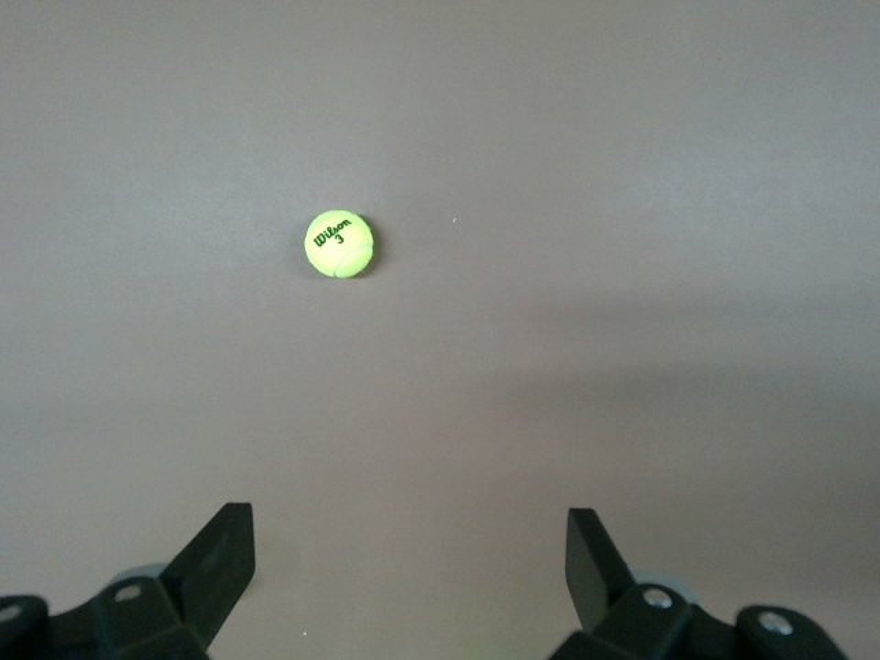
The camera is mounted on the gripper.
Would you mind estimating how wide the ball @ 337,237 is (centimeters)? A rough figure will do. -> 7 cm
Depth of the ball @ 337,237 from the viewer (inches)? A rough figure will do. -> 20 in
